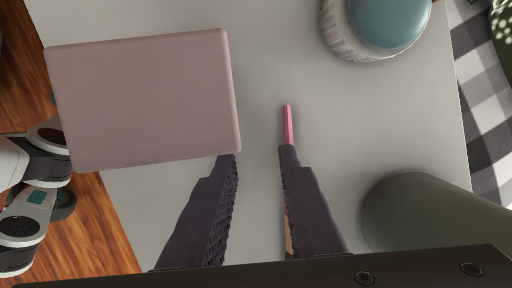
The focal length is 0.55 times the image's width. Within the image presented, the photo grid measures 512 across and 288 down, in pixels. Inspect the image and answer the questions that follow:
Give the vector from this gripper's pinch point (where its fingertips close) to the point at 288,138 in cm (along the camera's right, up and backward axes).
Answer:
(2.4, 1.8, -1.5)

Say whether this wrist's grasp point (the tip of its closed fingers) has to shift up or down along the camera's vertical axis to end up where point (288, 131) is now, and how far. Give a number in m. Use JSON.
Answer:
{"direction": "up", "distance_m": 0.023}

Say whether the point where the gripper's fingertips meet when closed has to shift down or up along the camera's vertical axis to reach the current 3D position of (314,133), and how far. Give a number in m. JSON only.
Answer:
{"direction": "up", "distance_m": 0.022}

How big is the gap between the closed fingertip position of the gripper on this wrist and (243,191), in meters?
0.043

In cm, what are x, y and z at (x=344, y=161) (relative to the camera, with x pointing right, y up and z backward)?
(7.5, -1.5, -24.2)

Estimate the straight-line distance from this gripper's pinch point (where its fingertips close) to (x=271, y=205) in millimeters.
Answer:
54

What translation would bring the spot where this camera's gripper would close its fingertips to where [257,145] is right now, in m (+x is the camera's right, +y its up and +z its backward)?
(0.000, 0.012, -0.025)

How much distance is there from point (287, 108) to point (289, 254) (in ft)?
0.406

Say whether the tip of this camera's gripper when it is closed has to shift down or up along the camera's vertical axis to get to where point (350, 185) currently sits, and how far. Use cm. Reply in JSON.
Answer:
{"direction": "down", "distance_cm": 2.2}

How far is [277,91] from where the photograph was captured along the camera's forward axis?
0.226 m

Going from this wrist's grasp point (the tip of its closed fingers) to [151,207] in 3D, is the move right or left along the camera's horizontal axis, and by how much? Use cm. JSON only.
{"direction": "left", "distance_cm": 8.8}

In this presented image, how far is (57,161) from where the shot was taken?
25.88 inches

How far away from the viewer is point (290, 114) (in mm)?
221

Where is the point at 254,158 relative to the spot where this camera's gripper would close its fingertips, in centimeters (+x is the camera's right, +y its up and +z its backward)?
(-0.3, 0.2, -2.7)

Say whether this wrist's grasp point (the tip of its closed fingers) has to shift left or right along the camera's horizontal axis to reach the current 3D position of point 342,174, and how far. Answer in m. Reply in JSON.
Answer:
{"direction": "right", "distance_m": 0.072}

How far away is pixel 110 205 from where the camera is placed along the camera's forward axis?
1.171m

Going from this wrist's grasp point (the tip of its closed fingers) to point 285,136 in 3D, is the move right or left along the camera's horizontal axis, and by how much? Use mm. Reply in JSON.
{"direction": "right", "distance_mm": 22}

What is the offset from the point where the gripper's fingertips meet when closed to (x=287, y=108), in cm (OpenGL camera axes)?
(2.3, 4.1, -1.1)
